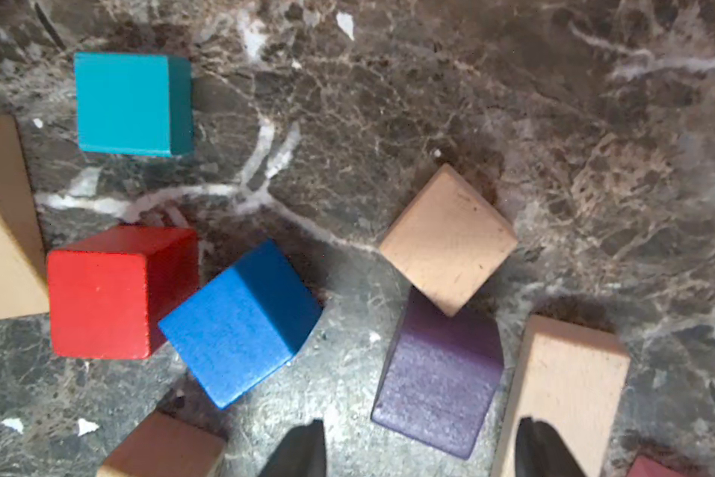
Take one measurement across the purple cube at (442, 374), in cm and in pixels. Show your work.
Physical size: about 3.1 cm
Edges: (388, 355), (495, 393)
Apparent size = sqrt((495 - 388)^2 + (393 - 355)^2) = 114 px
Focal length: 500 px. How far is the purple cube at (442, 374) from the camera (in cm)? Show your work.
Distance = focal length * physical size / apparent size = 500 * 3.1 / 114 = 13.6 cm
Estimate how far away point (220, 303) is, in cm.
14.1
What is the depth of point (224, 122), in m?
0.165
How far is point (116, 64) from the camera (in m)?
0.151
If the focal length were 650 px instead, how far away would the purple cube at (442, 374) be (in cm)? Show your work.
Distance = focal length * physical size / apparent size = 650 * 3.1 / 114 = 17.7 cm
